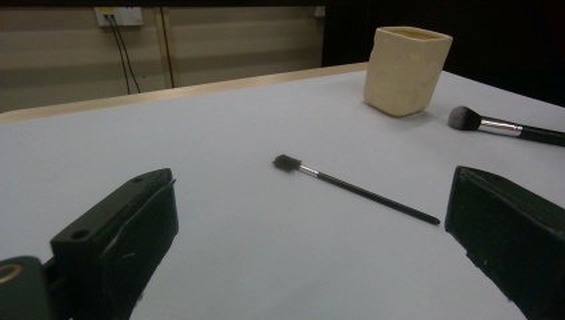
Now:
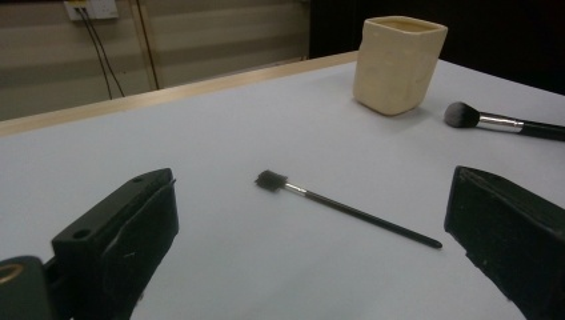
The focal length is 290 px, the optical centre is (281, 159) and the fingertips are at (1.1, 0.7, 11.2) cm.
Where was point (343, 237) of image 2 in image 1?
[351, 211]
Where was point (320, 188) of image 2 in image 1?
[331, 171]
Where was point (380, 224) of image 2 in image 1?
[385, 203]
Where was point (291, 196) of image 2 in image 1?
[304, 176]
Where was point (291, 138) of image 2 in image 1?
[305, 130]
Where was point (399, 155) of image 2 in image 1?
[404, 150]
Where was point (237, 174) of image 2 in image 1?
[255, 157]
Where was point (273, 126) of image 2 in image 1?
[289, 119]
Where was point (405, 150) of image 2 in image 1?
[411, 146]
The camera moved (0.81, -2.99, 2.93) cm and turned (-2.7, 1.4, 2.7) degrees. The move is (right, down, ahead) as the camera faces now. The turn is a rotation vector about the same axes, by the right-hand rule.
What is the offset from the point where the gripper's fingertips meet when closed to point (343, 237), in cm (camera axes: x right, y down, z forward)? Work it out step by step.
In image 1: (351, 211)
Lens distortion: small
Without the rotation = (351, 211) rotated by (2.7, -1.4, -2.7) degrees = (345, 194)
Parallax in y = 194 − 237 = -43 px
Pixels from centre = 194 − 159 = 35 px
Depth = (focal length × move down − pixels from centre × move ahead) / parallax = (290 × (-2.99) − 35 × 2.93) / (-43) = (-867.1 − 102.55) / (-43) = -969.65 / (-43) = 22.6 cm
Right of the camera = (x − centre x) × depth / focal length = (343 − 281) × 22.6 / 290 = 4.8 cm
Down from the camera = (y − centre y) × depth / focal length = (237 − 159) × 22.6 / 290 = 6.1 cm
Offset = (right, down, depth) − fingertips = (4.8, 6.1, 22.6) − (1.1, 0.7, 11.2) = (3.7, 5.4, 11.4) cm
Between the fingers? no
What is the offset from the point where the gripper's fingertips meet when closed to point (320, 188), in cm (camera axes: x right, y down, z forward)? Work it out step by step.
In image 1: (331, 171)
Lens distortion: small
Without the rotation = (331, 171) rotated by (2.7, -1.4, -2.7) degrees = (324, 155)
Parallax in y = 155 − 188 = -33 px
Pixels from centre = 155 − 159 = -4 px
Depth = (focal length × move down − pixels from centre × move ahead) / parallax = (290 × (-2.99) − (-4) × 2.93) / (-33) = (-867.1 − (-11.72)) / (-33) = -855.38 / (-33) = 25.9 cm
Right of the camera = (x − centre x) × depth / focal length = (320 − 281) × 25.9 / 290 = 3.5 cm
Down from the camera = (y − centre y) × depth / focal length = (188 − 159) × 25.9 / 290 = 2.6 cm
Offset = (right, down, depth) − fingertips = (3.5, 2.6, 25.9) − (1.1, 0.7, 11.2) = (2.4, 1.9, 14.7) cm
Between the fingers? no
